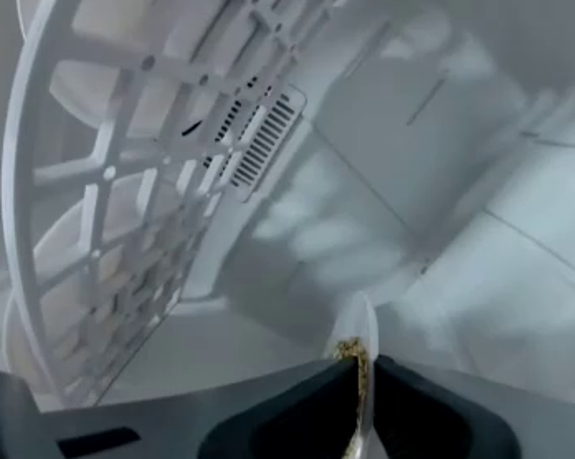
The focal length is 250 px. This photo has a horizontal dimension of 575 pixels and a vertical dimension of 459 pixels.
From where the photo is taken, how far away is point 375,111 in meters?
0.175

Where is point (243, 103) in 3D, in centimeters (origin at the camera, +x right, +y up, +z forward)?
(-2.8, 7.3, 14.3)

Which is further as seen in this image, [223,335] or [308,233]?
[223,335]

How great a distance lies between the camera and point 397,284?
198mm

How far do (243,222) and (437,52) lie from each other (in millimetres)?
217

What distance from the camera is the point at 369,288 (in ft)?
0.750

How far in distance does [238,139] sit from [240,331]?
20.2 centimetres

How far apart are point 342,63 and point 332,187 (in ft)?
0.326

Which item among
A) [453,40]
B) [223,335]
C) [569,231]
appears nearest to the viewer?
[569,231]

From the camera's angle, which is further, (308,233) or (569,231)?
(308,233)

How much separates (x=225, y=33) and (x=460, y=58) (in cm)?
17.2

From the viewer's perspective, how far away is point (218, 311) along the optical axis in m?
0.276

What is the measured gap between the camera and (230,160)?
0.600ft

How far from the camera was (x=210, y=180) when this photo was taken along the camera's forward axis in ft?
0.554

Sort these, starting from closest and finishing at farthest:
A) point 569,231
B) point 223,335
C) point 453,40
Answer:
point 569,231, point 453,40, point 223,335

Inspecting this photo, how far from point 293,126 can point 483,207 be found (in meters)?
0.159

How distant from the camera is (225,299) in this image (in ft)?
0.902

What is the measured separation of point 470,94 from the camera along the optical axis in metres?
0.146

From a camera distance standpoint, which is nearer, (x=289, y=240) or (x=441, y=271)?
(x=441, y=271)

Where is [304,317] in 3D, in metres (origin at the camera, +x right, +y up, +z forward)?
(0.016, -0.094, 0.261)

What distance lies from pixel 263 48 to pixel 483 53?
16.6cm

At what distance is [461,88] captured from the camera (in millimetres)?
147

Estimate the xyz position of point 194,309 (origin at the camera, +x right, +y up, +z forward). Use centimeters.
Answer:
(-10.2, -8.3, 26.7)
